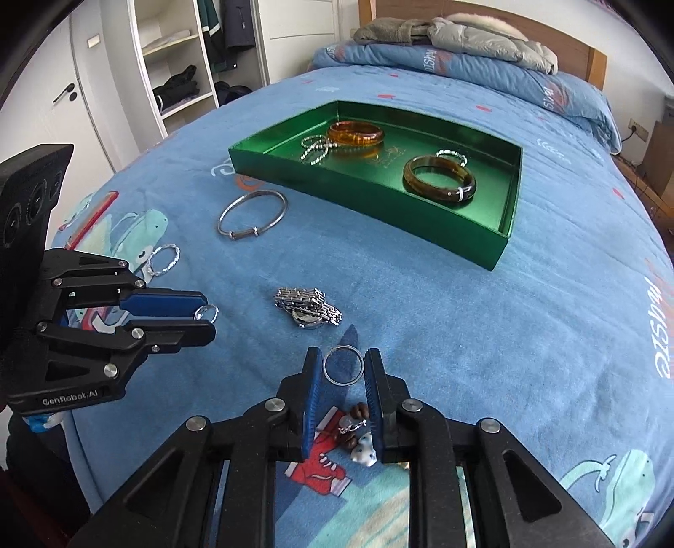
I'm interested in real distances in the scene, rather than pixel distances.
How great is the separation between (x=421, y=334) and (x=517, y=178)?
0.19 meters

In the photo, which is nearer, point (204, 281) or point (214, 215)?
point (204, 281)

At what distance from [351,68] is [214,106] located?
2.450ft

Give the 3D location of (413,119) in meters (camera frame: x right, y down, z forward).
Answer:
(0.102, -0.243, 0.310)

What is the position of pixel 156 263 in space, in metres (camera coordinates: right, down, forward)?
(-0.188, -0.024, 0.211)

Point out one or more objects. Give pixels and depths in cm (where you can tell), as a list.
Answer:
- silver watch (308, 309): 15.5 cm
- green tray (379, 198): 18.9 cm
- twisted silver ring (163, 259)
- silver bangle (252, 215)
- beaded charm bracelet (363, 449)
- thin silver ring (342, 365)

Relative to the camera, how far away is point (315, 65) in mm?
1010

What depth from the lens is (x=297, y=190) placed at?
0.24 m

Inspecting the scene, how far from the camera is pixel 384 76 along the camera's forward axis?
0.70m

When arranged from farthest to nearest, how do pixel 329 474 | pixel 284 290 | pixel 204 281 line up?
1. pixel 204 281
2. pixel 284 290
3. pixel 329 474

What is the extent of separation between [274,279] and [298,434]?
128 mm

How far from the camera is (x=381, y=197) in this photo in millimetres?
187

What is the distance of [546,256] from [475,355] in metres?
0.13

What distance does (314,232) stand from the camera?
203mm

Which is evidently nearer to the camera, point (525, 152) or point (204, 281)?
point (204, 281)

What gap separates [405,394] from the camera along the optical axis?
0.09m

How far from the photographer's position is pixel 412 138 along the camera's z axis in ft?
1.01

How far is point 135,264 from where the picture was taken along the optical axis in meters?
0.21
